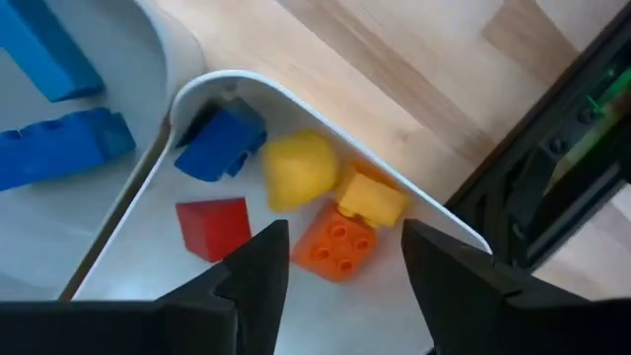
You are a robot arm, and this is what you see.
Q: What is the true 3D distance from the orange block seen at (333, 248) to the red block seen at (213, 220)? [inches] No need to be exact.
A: 3 inches
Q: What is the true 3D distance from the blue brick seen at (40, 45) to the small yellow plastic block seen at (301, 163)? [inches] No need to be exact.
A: 5 inches
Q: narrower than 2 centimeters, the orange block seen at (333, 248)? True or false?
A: false
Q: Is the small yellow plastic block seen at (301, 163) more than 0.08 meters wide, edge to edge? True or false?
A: false
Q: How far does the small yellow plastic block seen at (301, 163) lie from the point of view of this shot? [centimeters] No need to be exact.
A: 15 centimeters
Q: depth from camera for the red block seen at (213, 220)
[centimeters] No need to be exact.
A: 18 centimeters
